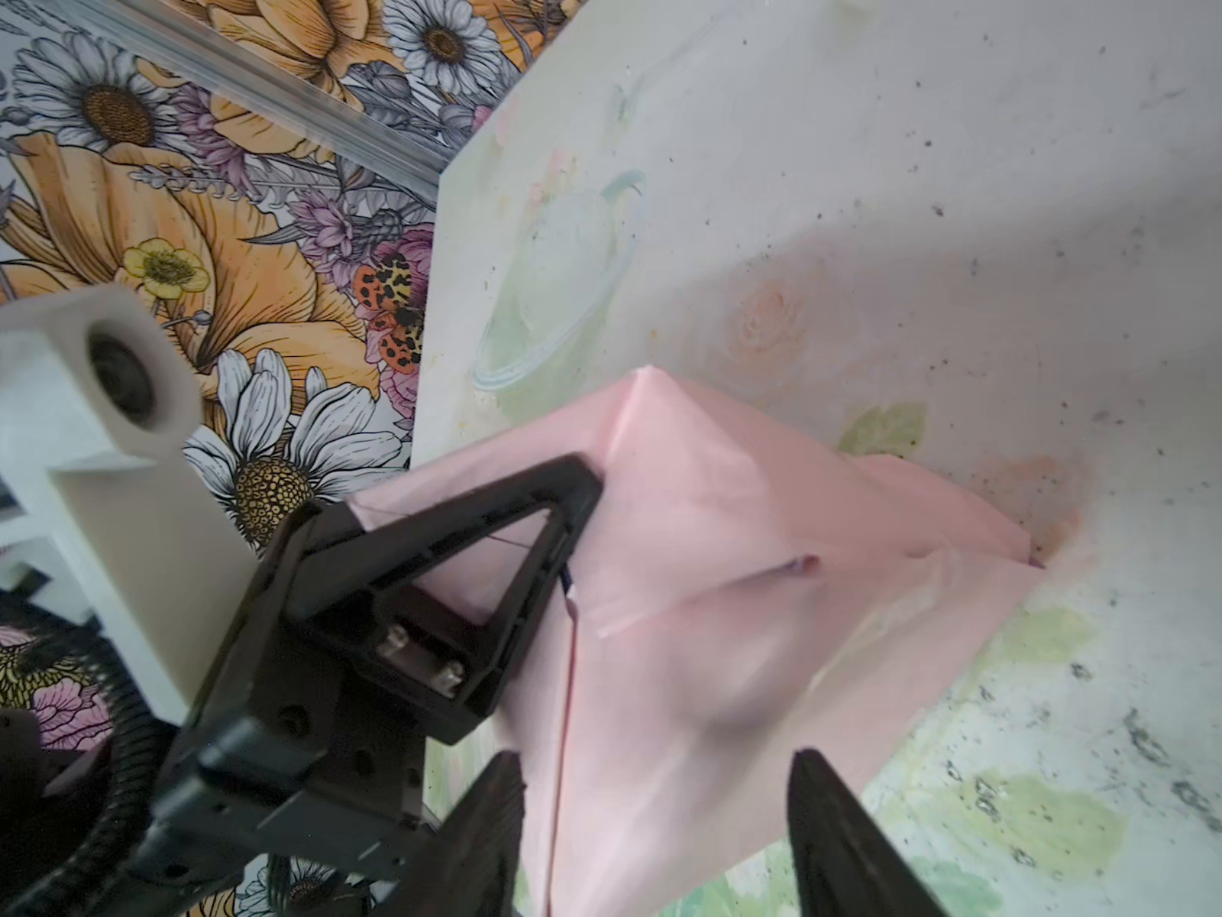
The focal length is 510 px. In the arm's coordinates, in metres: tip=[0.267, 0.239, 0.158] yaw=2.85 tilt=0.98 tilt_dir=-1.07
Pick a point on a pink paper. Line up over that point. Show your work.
Pink paper: at (681, 701)
Where the gripper would land: (739, 746)
Offset right in the image ≈ -0.012 m
Offset up in the image ≈ 0.008 m
Image right, in the arm's axes = (cos(yaw), sin(yaw)) = (cos(2.85), sin(2.85)) = (-0.958, 0.287)
Image up, in the arm's axes = (-sin(yaw), cos(yaw)) = (-0.287, -0.958)
Move = offset right × image right + offset up × image up = -0.012 × (-0.958, 0.287) + 0.008 × (-0.287, -0.958) = (0.009, -0.011) m
Target = tip + move = (0.267, 0.239) + (0.009, -0.011) = (0.276, 0.228) m
Distance to move = √(0.009² + (-0.011)²) = 0.014 m
Lined up to begin with (within 0.02 m)? 0.014 < 0.02, so yes
